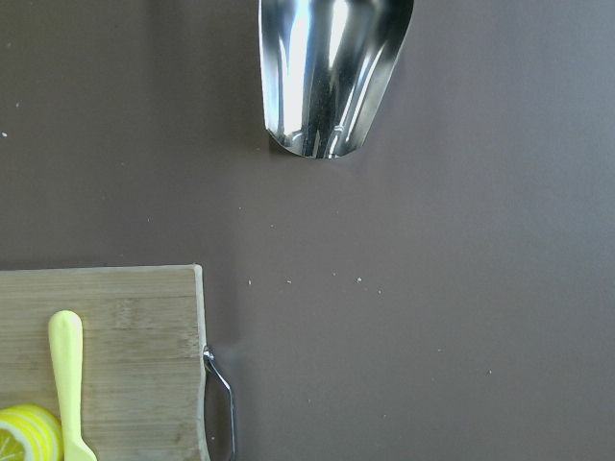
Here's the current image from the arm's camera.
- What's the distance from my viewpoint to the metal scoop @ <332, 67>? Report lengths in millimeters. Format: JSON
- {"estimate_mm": 295}
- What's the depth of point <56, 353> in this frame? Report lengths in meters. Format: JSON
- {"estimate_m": 0.306}
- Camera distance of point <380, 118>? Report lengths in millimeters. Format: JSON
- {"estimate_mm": 317}
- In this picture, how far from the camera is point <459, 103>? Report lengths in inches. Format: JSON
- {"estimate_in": 12.5}
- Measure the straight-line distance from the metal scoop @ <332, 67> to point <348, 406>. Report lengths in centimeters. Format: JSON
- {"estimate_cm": 24.4}
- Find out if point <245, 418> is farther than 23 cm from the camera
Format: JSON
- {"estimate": true}
